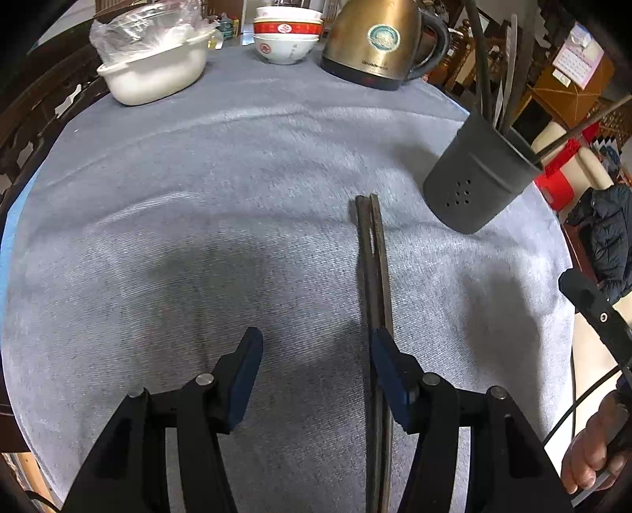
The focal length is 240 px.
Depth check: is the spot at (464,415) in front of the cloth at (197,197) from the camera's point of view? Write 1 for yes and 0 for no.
1
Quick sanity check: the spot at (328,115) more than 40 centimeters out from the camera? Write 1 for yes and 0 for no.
0
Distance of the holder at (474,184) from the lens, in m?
0.150 meters
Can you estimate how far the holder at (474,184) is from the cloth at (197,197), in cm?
21.2 centimeters
